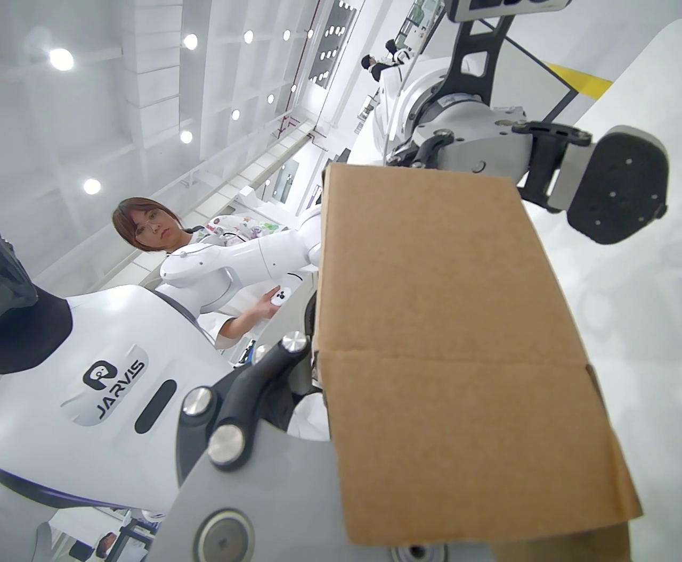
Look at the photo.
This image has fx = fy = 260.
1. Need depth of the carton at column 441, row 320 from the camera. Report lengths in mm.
68 millimetres
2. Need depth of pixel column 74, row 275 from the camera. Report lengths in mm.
3861 millimetres
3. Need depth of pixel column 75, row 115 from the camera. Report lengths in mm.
3223 millimetres
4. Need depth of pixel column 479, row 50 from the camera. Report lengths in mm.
169 millimetres
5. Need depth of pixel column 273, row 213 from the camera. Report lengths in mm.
6014 millimetres
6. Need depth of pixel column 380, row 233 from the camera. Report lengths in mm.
87 millimetres
